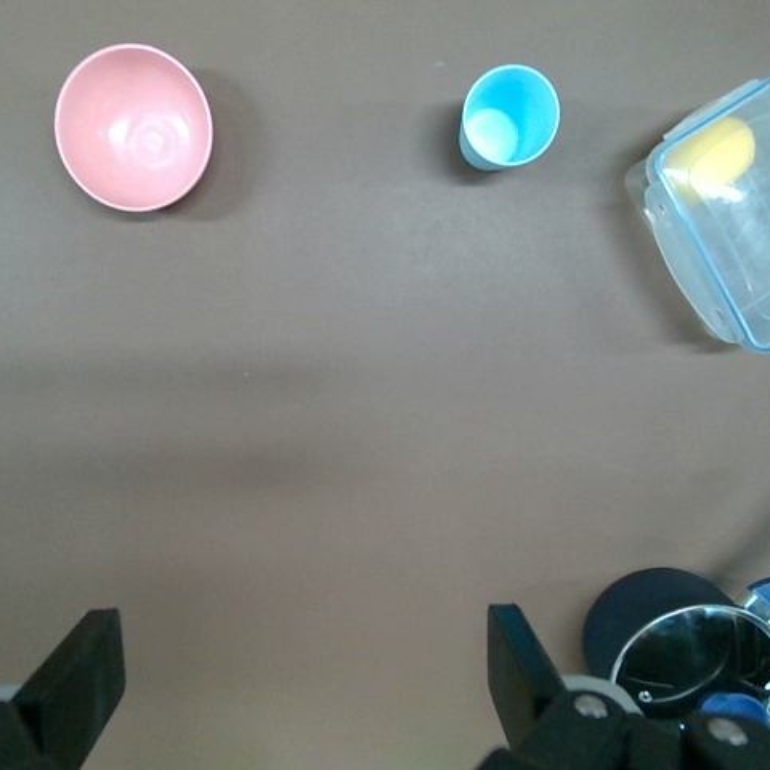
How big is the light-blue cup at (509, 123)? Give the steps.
Actual size ~ 9.1 cm
Edges: (509, 64), (509, 167)
Size in pixels = 167 - 64 = 103 px
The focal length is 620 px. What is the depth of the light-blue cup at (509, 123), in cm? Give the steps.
Depth = focal length * actual size / size in pixels = 620 * 9.1 / 103 = 54.8 cm
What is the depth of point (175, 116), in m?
0.551
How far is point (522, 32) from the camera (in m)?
0.550
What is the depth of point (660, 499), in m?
0.619
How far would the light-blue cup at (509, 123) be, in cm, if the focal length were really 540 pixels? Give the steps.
Depth = focal length * actual size / size in pixels = 540 * 9.1 / 103 = 47.7 cm
